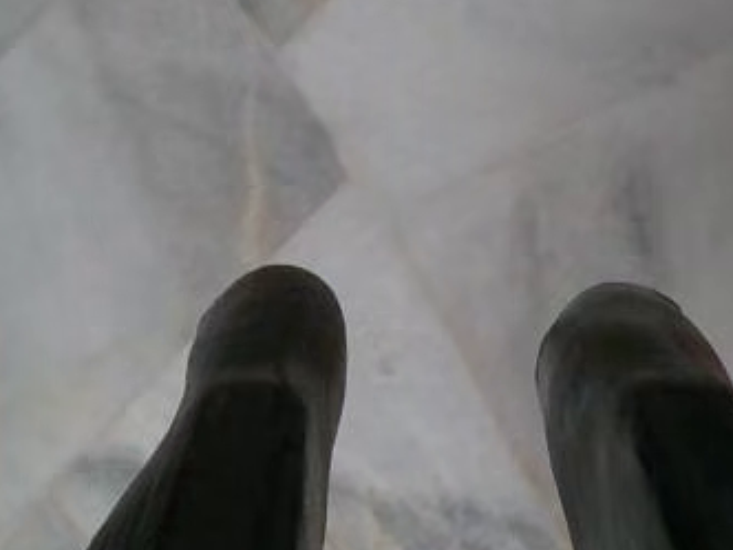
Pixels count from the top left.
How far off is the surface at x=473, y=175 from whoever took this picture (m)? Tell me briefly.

0.706 m or so.

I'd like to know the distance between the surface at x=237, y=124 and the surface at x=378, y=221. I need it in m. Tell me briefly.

Just about 0.152 m.

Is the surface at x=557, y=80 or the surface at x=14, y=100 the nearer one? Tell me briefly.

Going with the surface at x=557, y=80.

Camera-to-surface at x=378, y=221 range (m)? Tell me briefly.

Around 0.716 m.

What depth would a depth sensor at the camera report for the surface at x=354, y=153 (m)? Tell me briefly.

Roughly 0.732 m.

